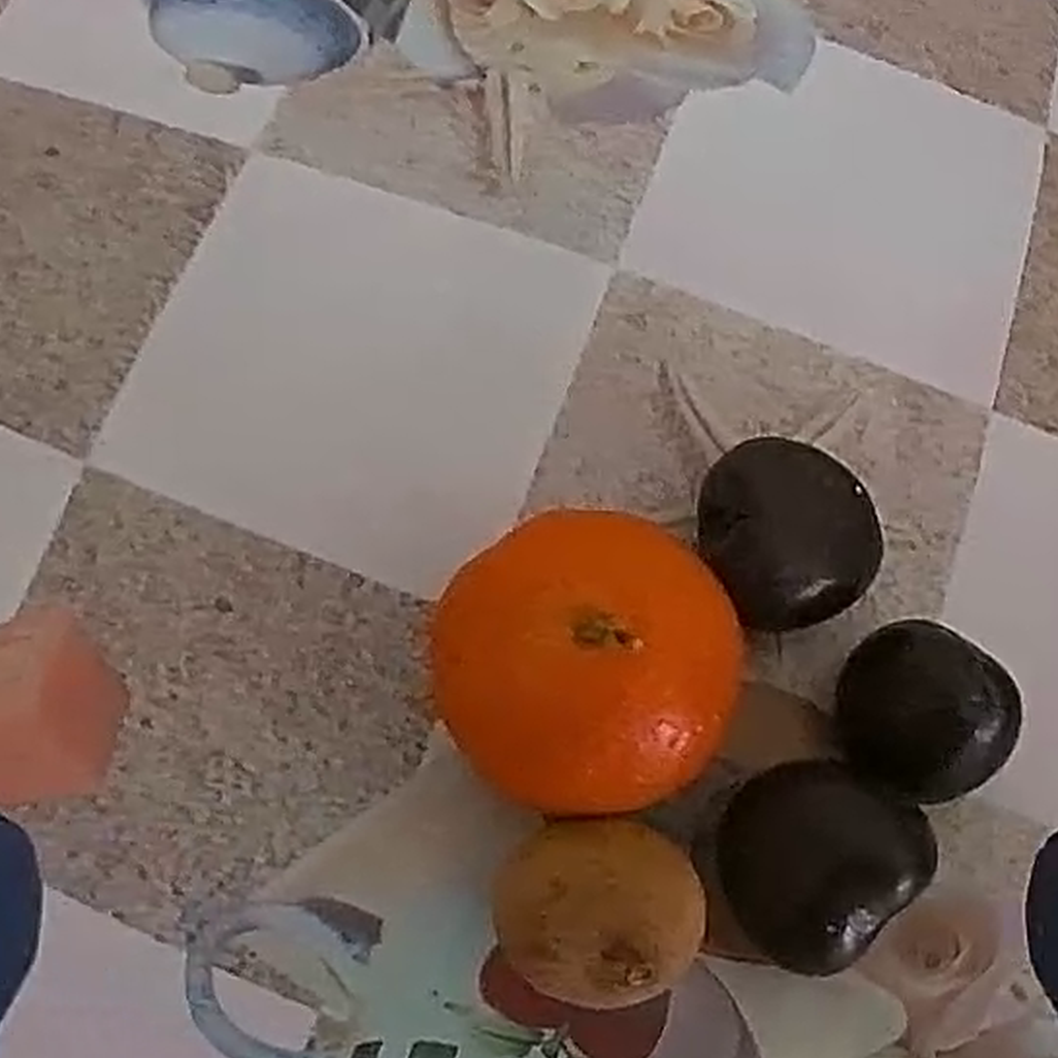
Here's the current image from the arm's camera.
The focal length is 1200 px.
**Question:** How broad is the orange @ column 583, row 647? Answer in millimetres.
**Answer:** It measures about 38 mm.

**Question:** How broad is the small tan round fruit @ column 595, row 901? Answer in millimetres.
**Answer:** It measures about 26 mm.

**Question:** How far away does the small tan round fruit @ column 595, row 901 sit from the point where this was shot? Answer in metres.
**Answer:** That's 0.138 m.

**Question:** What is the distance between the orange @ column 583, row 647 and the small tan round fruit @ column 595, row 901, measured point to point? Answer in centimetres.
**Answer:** Close to 3.1 cm.

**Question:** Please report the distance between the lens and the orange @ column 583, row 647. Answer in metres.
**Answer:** Maybe 0.138 m.

